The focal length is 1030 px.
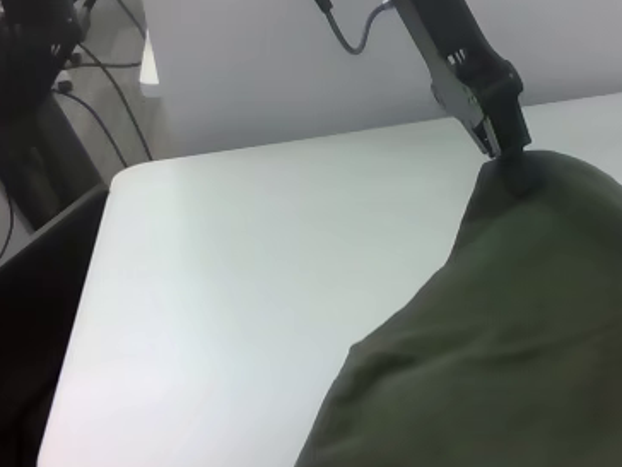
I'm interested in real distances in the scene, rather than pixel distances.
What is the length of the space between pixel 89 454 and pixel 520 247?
0.883ft

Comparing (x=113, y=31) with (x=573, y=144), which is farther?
(x=113, y=31)

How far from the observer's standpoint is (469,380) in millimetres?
473

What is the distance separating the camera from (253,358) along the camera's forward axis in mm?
545

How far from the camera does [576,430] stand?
1.422 ft

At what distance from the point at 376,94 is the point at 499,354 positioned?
41.1 cm

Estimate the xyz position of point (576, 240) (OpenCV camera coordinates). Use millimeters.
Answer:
(156, 4, 599)

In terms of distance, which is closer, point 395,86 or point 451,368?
point 451,368

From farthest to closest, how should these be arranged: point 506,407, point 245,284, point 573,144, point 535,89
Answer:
point 535,89
point 573,144
point 245,284
point 506,407

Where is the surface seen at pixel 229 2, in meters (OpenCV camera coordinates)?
(-0.063, -0.181, 0.822)

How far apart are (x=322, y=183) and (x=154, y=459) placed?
0.309m

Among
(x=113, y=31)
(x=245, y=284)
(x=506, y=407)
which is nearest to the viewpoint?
(x=506, y=407)

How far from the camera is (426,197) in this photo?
0.699 metres

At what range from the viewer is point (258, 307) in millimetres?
594

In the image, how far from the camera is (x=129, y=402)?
52.7cm

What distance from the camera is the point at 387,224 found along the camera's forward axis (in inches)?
26.31

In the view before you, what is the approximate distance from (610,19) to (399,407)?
1.608ft

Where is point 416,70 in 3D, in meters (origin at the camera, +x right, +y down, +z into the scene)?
(0.086, -0.133, 0.847)

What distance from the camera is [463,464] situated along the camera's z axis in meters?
0.425

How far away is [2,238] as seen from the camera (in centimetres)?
190.0

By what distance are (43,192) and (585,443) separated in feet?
5.248

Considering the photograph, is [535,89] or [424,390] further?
[535,89]

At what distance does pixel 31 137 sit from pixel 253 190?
1.222m
